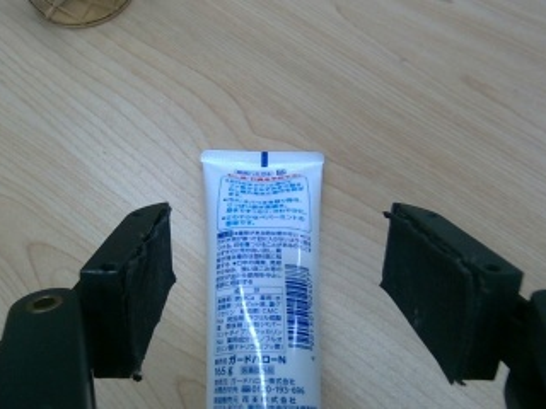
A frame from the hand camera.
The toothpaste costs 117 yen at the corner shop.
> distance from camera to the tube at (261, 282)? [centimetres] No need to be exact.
14
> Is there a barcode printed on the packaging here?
Yes, there is a barcode printed on it.
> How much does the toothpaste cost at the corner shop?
117 yen
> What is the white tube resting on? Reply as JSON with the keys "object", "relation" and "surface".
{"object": "white tube", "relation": "on", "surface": "light wooden tabletop"}
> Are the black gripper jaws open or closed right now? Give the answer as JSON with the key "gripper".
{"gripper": "open"}
